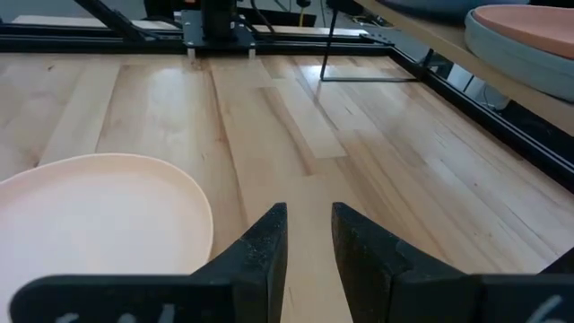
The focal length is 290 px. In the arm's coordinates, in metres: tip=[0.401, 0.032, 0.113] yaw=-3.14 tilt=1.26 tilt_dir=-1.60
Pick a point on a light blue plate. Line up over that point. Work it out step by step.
Light blue plate: pixel (543, 70)
Going straight down, the gripper lands: below the image
Offset right in the image ≈ 0.134 m
Offset up in the image ≈ 0.090 m
Image right, in the arm's axes = (cos(yaw), sin(yaw)) = (cos(-3.14), sin(-3.14)) = (-1.000, -0.002)
Image up, in the arm's axes = (-sin(yaw), cos(yaw)) = (0.002, -1.000)
Move = offset right · image right + offset up · image up = 0.134 · (-1.000, -0.002) + 0.090 · (0.002, -1.000) = (-0.134, -0.090) m
New position = tip + move = (0.401, 0.032) + (-0.134, -0.090) = (0.267, -0.058) m
Length of the move = √((-0.134)² + (-0.090)²) = 0.161 m
Lined up to begin with (within 0.02 m)? 0.161 ≥ 0.02, so no
